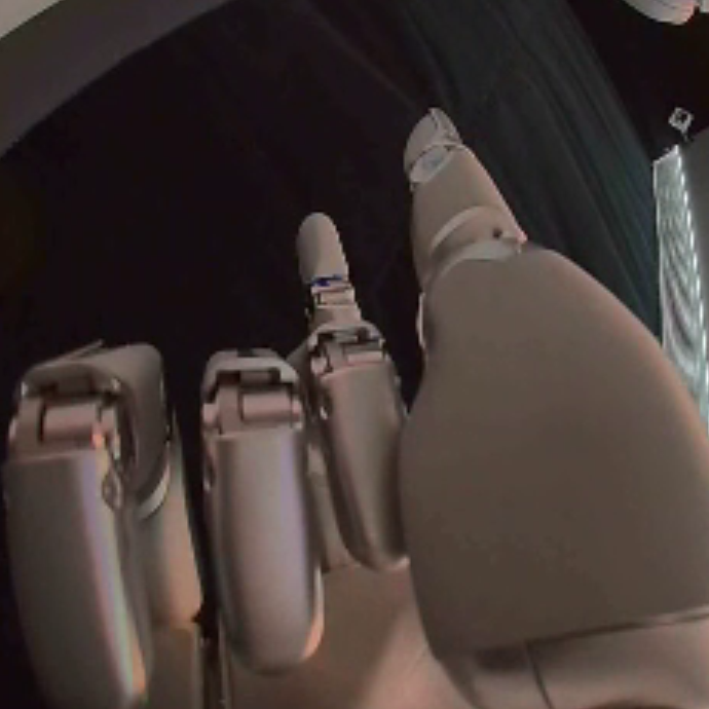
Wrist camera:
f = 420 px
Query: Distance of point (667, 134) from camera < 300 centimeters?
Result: Yes.
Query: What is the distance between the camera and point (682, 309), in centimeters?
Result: 145.3 centimeters.
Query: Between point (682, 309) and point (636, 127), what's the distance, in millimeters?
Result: 1083 millimeters.
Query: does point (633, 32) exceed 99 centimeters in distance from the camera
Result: Yes.
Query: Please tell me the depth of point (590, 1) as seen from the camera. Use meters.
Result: 1.702 meters.
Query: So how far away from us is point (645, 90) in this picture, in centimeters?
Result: 179.6 centimeters.
